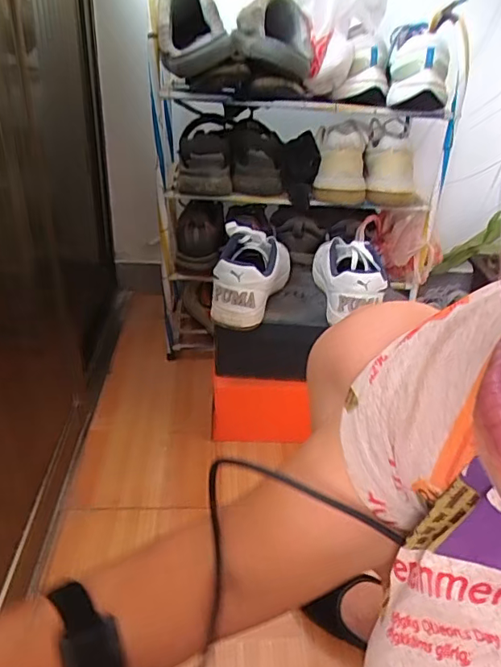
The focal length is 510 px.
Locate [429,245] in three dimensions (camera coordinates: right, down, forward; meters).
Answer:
(0.358, -0.175, 1.019)

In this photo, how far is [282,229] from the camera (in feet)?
3.343

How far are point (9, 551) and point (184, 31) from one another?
102.9 cm

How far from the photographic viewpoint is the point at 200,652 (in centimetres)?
35.4

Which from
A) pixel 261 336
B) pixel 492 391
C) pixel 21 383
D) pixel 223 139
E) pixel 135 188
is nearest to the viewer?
pixel 492 391

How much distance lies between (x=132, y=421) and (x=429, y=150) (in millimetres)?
737

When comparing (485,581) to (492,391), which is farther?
(485,581)

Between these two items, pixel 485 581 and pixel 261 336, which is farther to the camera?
pixel 261 336

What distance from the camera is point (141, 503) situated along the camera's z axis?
31.31 inches

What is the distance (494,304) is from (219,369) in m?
0.652

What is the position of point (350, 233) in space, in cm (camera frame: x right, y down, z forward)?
(20.4, -20.3, 104.6)

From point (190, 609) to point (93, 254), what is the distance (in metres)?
1.131

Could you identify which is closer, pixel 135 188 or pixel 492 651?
pixel 492 651

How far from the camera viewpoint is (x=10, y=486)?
3.409ft

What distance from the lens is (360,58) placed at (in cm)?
89.3

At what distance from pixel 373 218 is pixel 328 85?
0.837ft

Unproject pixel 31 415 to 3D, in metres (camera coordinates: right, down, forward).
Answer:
(-0.461, 0.174, 1.090)

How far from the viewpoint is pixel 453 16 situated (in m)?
0.944

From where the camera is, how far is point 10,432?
3.464 ft

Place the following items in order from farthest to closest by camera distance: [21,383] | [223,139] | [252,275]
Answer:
[21,383] > [223,139] > [252,275]

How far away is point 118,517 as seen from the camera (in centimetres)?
76.8

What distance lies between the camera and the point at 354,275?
76.7 centimetres

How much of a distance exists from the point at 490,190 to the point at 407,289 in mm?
385
